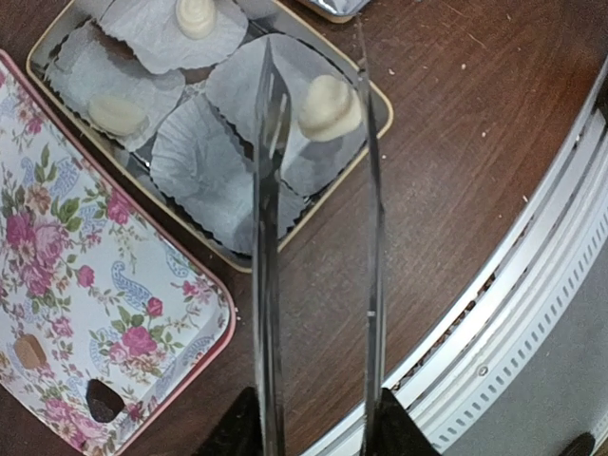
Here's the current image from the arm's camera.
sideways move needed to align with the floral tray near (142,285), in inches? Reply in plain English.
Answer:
To line the gripper up with the floral tray near (142,285), it needs to move 4.4 in to the left.
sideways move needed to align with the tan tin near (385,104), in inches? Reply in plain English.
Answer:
To line the gripper up with the tan tin near (385,104), it needs to move 1.4 in to the right.
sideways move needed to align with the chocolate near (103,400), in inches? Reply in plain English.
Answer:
To line the gripper up with the chocolate near (103,400), it needs to move 6.2 in to the left.
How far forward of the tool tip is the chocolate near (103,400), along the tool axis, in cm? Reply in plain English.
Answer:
The gripper's remaining advance to be level with the chocolate near (103,400) is 5.2 cm.
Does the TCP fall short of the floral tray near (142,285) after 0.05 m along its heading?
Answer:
yep
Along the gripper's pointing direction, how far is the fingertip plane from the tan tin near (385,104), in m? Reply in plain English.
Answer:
Along the tool axis, the tan tin near (385,104) sits beyond the tool tip by 0.102 m.
